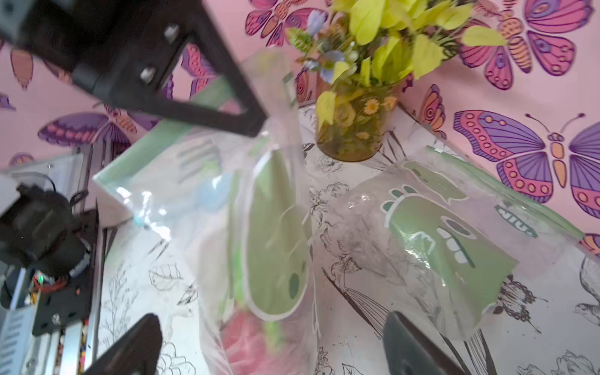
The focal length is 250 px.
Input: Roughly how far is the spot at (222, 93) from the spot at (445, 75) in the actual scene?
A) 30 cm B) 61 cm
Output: B
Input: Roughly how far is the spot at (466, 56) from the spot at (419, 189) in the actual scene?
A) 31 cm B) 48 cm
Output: A
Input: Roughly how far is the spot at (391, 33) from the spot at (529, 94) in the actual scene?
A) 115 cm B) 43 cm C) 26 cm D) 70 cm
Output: C
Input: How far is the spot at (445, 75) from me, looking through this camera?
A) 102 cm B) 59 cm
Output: B
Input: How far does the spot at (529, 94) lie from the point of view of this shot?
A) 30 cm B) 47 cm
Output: B
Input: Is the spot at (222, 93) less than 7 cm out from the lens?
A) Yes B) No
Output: B
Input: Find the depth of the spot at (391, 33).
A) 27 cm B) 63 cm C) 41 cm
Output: C
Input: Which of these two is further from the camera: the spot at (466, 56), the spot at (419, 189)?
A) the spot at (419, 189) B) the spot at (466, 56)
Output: B
